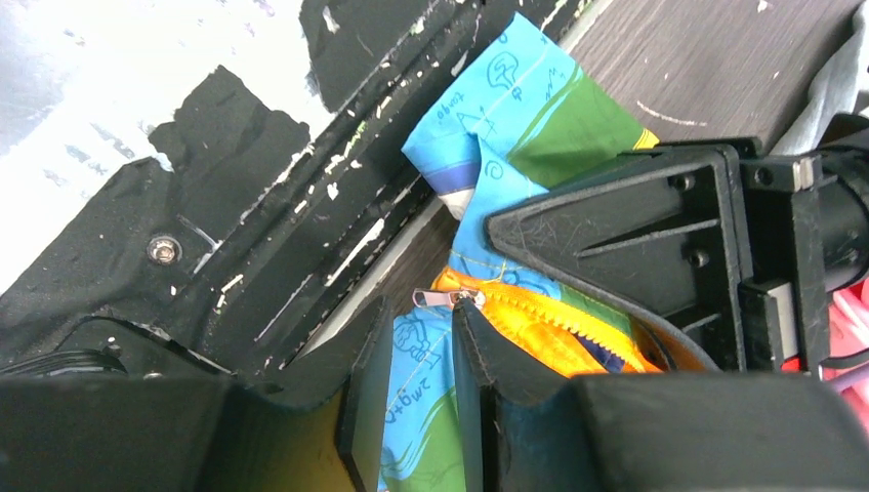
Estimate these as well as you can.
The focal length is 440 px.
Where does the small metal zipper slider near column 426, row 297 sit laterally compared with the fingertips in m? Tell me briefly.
About 0.002 meters to the right, I think.
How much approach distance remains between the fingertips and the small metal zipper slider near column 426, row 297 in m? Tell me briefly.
0.019 meters.
